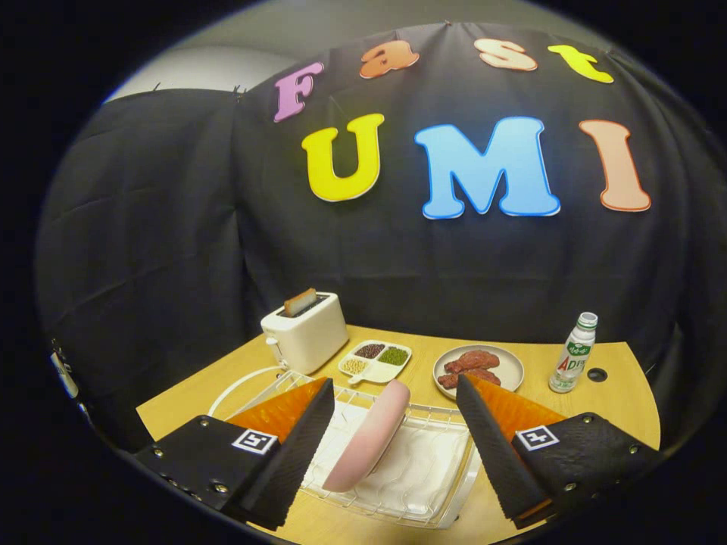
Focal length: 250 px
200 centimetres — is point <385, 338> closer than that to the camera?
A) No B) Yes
B
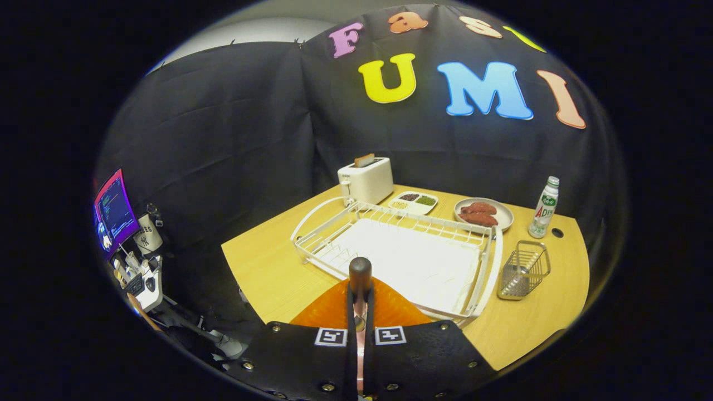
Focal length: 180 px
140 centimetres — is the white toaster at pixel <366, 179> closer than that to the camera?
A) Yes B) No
A
